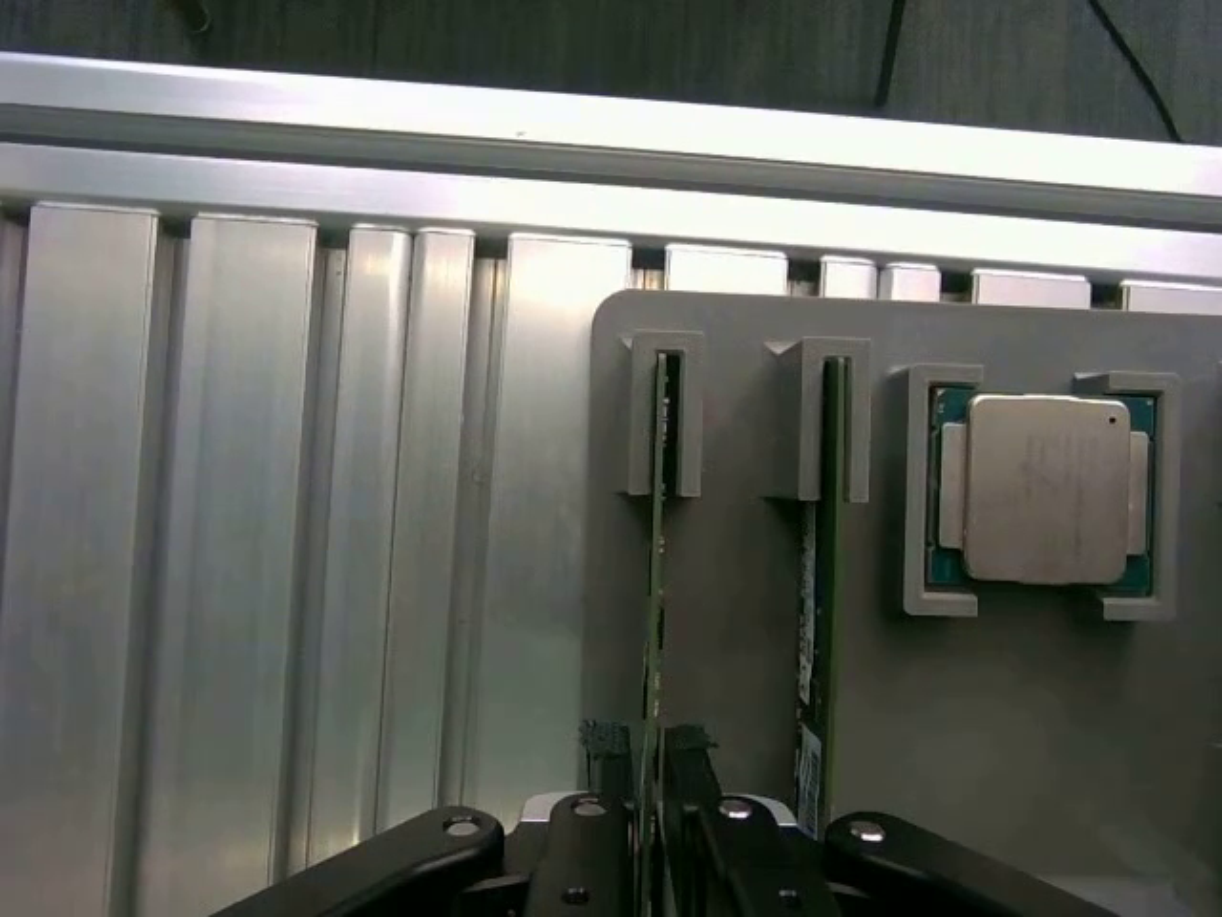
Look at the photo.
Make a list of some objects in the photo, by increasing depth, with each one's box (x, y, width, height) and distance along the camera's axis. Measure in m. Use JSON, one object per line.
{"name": "gray plastic holder", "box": [622, 331, 83, 166], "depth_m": 0.162}
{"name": "gray plastic holder", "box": [768, 336, 103, 166], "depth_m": 0.162}
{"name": "gray plastic holder", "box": [903, 363, 80, 254], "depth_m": 0.172}
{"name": "gray plastic holder", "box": [1073, 371, 109, 250], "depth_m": 0.173}

